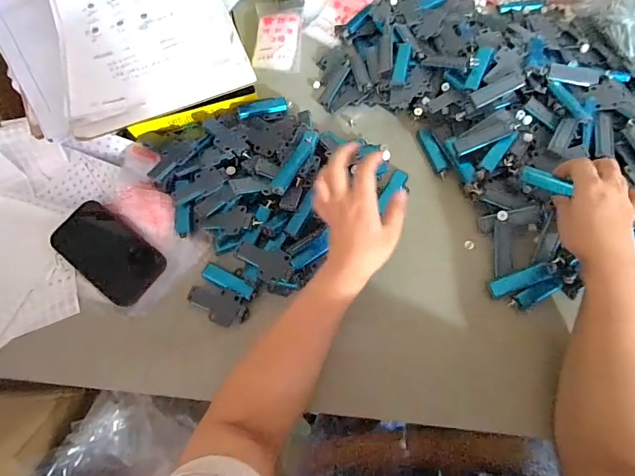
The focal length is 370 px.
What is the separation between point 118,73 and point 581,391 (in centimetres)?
64.8

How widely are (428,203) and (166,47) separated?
0.409 m

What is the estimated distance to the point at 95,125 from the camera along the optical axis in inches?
17.37

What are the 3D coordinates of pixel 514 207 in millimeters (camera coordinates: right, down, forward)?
(263, -41, 484)

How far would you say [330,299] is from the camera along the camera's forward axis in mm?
397

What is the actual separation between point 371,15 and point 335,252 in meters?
0.445

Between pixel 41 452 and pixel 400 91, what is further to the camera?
pixel 41 452

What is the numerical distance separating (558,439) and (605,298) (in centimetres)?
15.7

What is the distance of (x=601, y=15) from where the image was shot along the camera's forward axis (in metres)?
0.566

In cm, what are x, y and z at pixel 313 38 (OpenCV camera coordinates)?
(-0.7, -34.7, 64.2)

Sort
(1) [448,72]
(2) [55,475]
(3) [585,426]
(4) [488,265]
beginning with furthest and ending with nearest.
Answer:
(2) [55,475], (1) [448,72], (4) [488,265], (3) [585,426]

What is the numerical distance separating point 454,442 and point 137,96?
65.1 cm

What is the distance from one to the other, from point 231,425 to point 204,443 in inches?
1.12

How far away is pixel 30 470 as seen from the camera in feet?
2.148

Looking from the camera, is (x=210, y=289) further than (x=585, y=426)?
Yes

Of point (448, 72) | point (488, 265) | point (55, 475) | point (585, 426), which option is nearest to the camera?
point (585, 426)

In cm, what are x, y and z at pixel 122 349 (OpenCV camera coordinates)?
(-23.9, 13.7, 46.4)

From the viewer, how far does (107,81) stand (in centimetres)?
47.2

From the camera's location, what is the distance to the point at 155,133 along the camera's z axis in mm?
572

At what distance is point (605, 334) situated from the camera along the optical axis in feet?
1.173

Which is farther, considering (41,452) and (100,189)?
(41,452)

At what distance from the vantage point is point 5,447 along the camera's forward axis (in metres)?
0.604

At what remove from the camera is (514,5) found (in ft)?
2.087
